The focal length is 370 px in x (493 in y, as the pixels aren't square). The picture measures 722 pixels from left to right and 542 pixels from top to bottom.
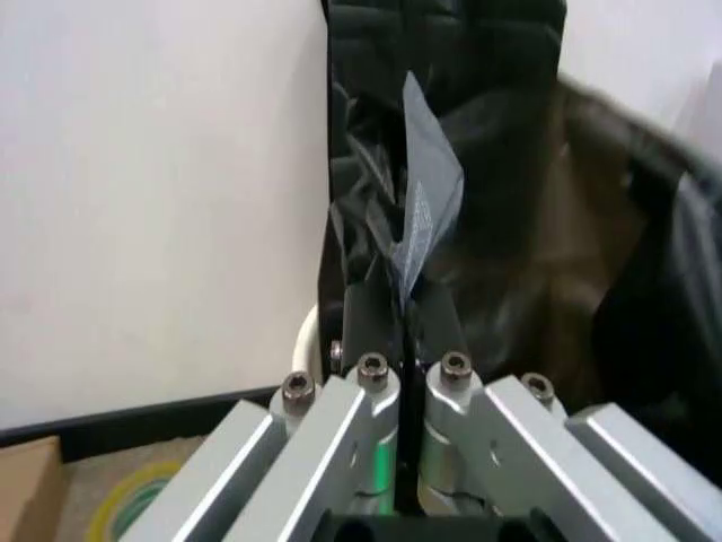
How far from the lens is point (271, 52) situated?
0.416 meters

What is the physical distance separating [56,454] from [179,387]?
147mm

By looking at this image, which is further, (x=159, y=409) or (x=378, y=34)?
(x=159, y=409)

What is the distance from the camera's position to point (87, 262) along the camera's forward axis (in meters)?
0.430

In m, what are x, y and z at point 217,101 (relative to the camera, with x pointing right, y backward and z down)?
(-0.164, -0.417, -0.149)

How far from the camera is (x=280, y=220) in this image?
18.62 inches

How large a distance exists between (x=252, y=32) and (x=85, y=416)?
0.428 metres

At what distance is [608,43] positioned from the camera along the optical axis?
0.514 meters

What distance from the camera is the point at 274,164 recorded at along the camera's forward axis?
452 mm

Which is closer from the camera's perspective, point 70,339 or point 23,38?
point 23,38

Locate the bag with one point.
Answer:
(420, 213)

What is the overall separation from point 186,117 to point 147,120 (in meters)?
0.042

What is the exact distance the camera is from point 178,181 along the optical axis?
43.0 cm

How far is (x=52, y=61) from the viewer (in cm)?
36.9

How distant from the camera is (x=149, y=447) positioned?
0.492m

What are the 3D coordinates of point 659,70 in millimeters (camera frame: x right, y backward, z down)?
(452, -548, -231)

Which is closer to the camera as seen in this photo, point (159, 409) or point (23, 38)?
point (23, 38)

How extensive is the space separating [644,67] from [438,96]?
13.91 inches
